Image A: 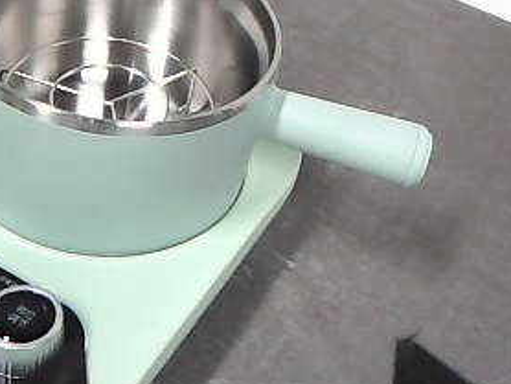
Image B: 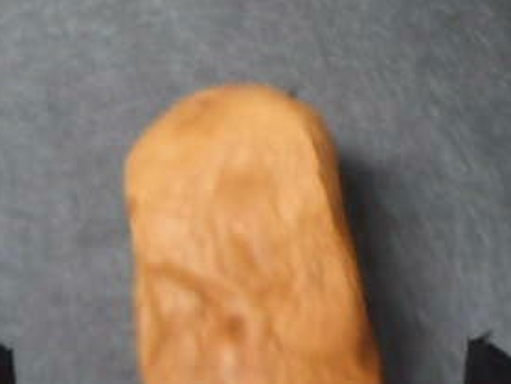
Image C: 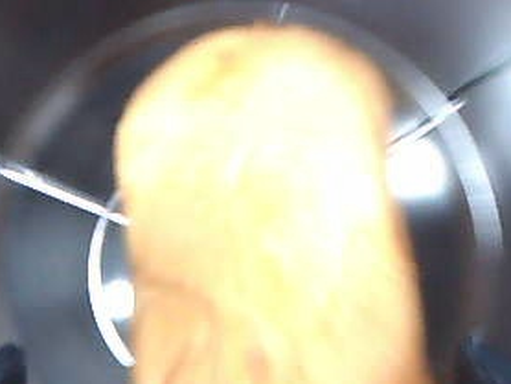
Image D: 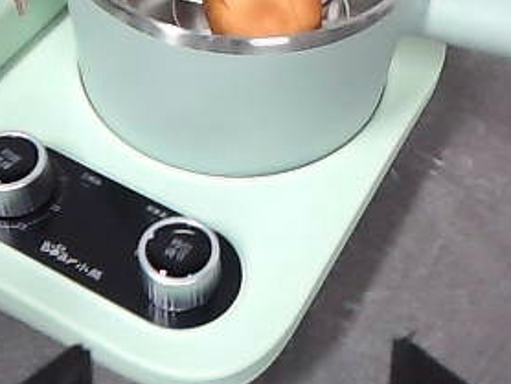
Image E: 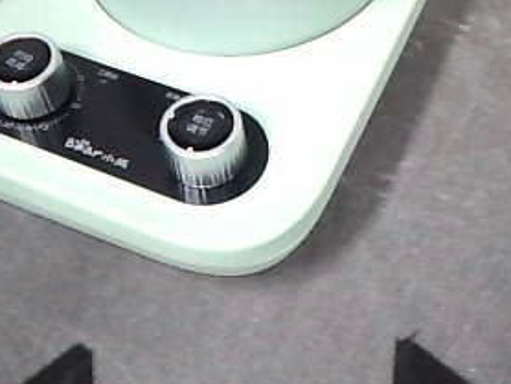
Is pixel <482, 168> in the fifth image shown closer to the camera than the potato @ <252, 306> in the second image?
No.
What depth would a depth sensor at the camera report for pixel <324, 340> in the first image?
Approximately 0.452 m.
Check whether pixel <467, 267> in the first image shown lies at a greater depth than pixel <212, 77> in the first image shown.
Yes.
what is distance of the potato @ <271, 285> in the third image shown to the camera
Approximately 0.127 m.
